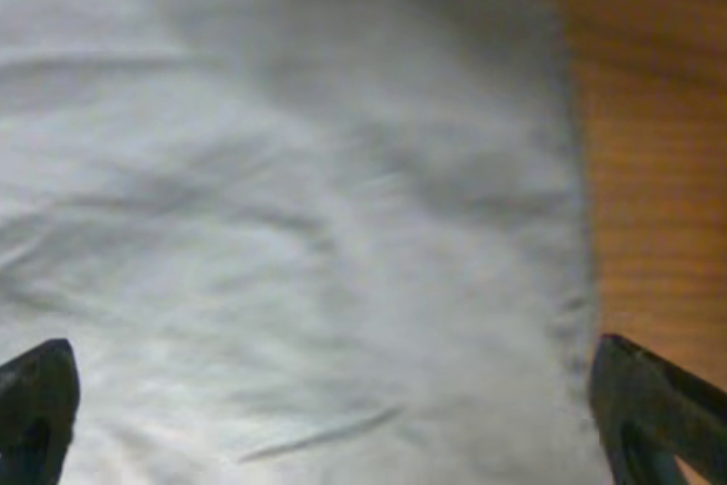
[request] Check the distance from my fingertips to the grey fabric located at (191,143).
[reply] ~110 mm.
